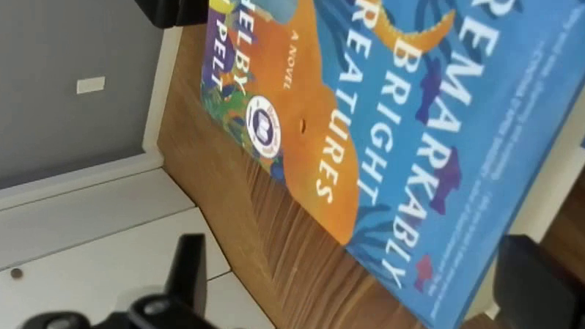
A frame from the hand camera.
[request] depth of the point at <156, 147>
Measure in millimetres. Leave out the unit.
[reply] 3423
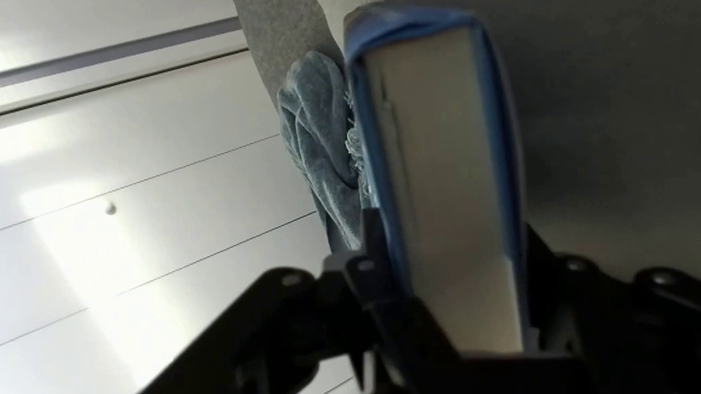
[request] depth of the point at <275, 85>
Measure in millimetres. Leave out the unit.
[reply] 1080
